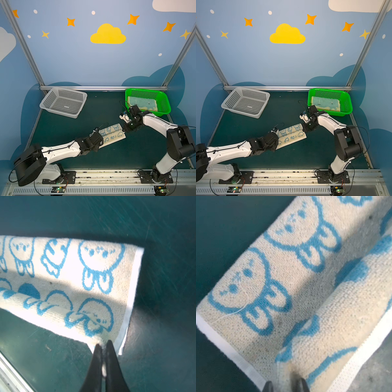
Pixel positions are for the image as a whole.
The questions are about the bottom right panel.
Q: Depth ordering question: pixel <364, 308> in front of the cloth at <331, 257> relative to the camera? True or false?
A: True
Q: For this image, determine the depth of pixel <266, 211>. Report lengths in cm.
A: About 14.7 cm
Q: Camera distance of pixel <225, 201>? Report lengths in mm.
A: About 146 mm
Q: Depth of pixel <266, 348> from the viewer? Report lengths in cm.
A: About 13.4 cm
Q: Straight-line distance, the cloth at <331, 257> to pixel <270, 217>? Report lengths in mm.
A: About 65 mm
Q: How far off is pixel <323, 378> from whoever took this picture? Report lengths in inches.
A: About 4.3 in
